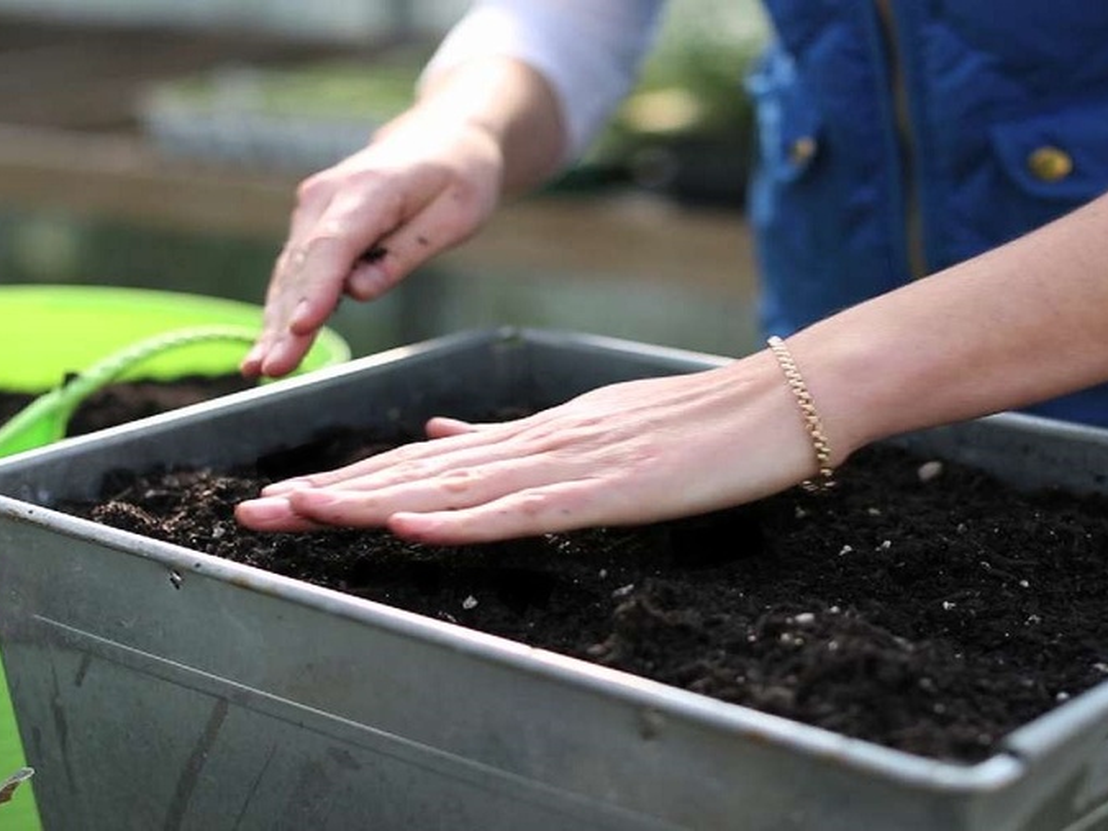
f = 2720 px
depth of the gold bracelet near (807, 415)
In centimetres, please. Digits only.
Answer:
88.2
